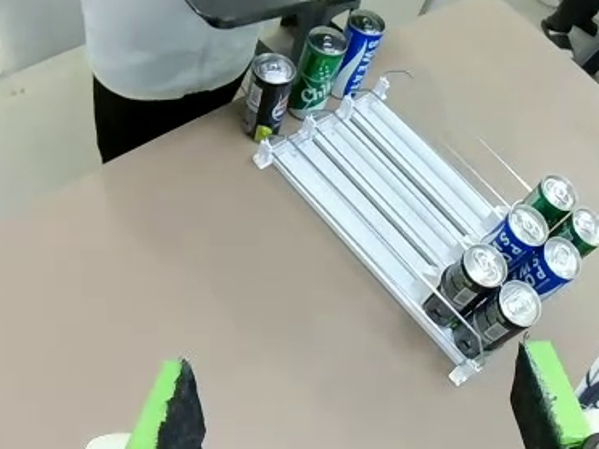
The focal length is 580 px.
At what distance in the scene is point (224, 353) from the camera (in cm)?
60.9

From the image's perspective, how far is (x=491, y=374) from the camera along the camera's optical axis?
0.668 meters

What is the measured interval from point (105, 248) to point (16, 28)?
5.625 feet

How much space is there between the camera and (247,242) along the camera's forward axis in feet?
2.232

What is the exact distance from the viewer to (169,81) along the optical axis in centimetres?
89.9

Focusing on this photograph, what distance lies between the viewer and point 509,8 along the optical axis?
1081 millimetres

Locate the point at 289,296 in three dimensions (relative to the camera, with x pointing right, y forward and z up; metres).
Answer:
(-0.012, 0.659, -0.082)

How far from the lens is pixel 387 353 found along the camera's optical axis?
0.652m

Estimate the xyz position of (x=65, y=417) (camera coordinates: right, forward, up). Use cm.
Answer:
(-23.5, 53.4, -19.5)

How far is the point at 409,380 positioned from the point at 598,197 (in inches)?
18.78

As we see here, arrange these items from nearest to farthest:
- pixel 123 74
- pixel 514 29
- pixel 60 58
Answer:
pixel 123 74 < pixel 514 29 < pixel 60 58

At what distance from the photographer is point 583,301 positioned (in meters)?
0.753

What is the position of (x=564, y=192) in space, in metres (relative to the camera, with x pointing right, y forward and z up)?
(0.316, 0.647, 0.037)

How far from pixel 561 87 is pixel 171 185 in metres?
0.734

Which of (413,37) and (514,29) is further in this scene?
(514,29)

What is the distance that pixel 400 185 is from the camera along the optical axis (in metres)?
0.769

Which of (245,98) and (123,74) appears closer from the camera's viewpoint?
(245,98)

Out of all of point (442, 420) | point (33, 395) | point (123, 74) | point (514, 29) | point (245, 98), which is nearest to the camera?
point (33, 395)

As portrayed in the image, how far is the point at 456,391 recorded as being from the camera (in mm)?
645

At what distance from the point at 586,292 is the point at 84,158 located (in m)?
1.471

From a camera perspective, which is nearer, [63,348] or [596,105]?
[63,348]

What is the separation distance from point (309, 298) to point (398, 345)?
116 mm

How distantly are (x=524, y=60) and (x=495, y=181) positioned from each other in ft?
1.064
